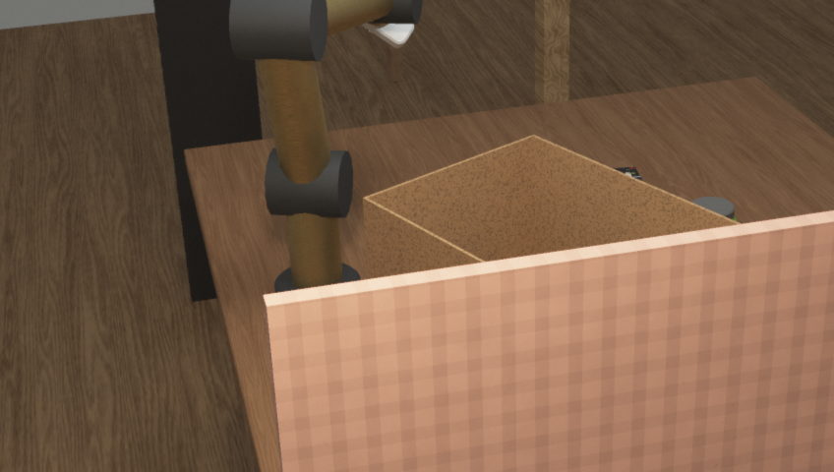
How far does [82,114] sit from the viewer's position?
5.25m

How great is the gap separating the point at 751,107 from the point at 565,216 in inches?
30.56

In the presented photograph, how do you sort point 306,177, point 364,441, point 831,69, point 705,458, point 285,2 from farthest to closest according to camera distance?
point 831,69 > point 306,177 > point 285,2 > point 705,458 > point 364,441

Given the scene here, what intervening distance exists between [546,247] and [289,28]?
546 millimetres

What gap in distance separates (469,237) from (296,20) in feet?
1.43

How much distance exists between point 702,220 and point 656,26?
4155 millimetres

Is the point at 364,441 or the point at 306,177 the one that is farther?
the point at 306,177

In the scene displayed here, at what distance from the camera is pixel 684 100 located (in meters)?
2.72

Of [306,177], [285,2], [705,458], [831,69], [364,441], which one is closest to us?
[364,441]

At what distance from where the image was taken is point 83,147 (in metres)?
4.98

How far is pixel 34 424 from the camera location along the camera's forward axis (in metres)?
3.50

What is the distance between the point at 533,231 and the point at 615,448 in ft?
2.61

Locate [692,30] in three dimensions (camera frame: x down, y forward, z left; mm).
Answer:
(-816, 5792, -1098)

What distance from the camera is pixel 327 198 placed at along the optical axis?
1.97m

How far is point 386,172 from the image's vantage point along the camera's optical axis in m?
2.48

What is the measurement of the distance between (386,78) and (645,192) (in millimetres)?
3623

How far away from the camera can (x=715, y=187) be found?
7.824 ft

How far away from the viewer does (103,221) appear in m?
4.47

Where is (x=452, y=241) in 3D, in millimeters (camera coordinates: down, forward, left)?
(8, 2020, -50)

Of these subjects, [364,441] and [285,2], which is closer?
[364,441]

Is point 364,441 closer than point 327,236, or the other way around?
point 364,441

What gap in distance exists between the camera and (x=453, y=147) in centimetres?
256.6

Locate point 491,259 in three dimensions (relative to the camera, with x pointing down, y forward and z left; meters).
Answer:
(0.033, 2.082, -0.106)
